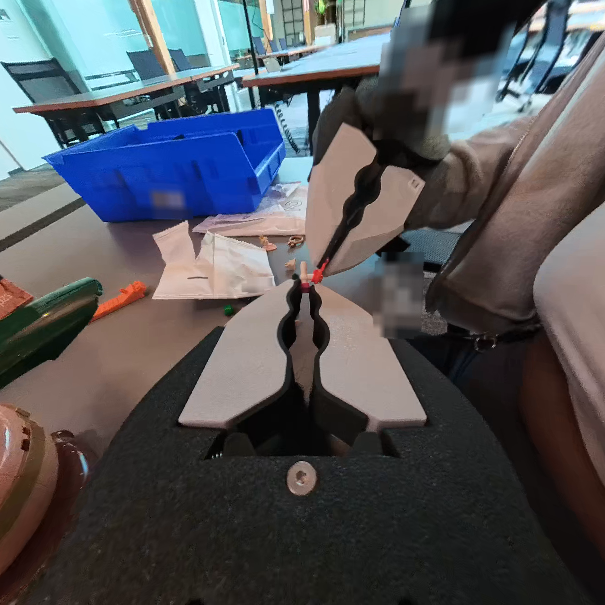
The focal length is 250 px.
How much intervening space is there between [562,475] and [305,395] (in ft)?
0.520

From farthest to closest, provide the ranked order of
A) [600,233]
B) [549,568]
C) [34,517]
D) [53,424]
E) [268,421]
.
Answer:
[53,424] > [600,233] > [34,517] > [268,421] > [549,568]

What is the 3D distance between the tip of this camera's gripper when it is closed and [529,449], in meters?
0.191

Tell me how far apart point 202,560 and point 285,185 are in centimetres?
47.5

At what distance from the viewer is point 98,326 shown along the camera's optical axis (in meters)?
0.250

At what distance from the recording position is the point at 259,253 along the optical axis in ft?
0.963

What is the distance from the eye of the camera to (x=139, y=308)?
26.3 centimetres

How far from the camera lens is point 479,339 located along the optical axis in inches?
12.14

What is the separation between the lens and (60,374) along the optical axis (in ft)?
0.699

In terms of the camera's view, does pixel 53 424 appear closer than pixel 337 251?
No

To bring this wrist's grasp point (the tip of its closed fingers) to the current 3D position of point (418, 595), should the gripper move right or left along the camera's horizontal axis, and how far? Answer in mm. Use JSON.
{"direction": "right", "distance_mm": 17}

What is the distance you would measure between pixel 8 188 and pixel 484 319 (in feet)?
16.493

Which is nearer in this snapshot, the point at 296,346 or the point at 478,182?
the point at 296,346

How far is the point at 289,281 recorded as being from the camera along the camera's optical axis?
12.5cm

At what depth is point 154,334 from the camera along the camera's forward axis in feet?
0.771

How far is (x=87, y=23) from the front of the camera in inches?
149.93

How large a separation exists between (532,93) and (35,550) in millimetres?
3618

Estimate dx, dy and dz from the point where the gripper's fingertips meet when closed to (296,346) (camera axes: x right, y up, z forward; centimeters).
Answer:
(-0.5, -4.5, 6.5)

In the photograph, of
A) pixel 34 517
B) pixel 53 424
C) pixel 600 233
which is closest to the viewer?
pixel 34 517

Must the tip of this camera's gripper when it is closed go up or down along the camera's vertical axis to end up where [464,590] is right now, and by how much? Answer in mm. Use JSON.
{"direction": "down", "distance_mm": 51}

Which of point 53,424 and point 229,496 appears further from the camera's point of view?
point 53,424

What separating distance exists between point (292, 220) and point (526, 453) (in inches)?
12.48

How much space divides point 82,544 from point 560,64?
3.627m

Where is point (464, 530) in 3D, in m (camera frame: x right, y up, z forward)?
(0.027, -0.038, 0.043)

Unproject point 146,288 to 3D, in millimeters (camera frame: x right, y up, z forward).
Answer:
(-175, 16, 286)

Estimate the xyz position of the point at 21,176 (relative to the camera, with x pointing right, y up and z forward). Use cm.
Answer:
(-385.7, 172.6, 348.1)

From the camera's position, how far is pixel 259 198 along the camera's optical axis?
0.384 m
